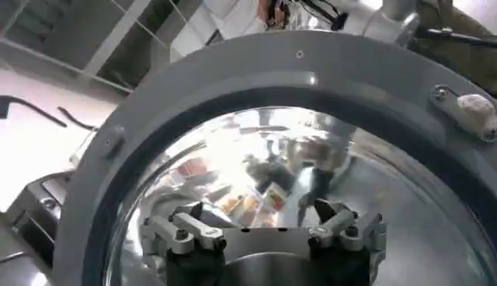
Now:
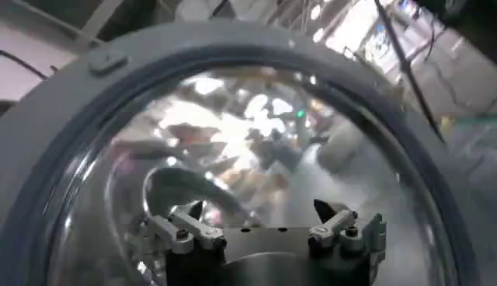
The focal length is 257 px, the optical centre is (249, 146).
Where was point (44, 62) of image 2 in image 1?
[52, 104]
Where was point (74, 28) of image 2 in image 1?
[75, 69]
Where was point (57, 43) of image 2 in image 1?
[61, 84]
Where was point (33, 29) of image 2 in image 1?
[40, 73]
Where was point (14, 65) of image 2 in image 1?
[27, 111]
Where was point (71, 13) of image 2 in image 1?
[73, 55]
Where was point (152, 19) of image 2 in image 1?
[148, 54]
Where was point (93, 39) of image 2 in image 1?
[94, 77]
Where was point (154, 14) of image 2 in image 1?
[150, 49]
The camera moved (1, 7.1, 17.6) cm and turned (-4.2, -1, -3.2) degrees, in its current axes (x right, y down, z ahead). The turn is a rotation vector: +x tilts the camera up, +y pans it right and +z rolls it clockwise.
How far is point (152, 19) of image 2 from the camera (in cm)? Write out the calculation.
Match in image 1: (148, 54)
Lens distortion: small
With the camera's turn undone = (148, 54) rotated by (4.2, 1, 3.2) degrees = (156, 27)
Disparity in y = 27 - 19 = 8 px, too small to triangulate
Depth by eye ≈ 458.6 cm
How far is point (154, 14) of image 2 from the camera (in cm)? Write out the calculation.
Match in image 1: (150, 49)
Lens distortion: small
With the camera's turn undone = (150, 49) rotated by (4.2, 1, 3.2) degrees = (158, 22)
Disparity in y = 22 - 14 = 8 px, too small to triangulate
Depth by eye ≈ 455.4 cm
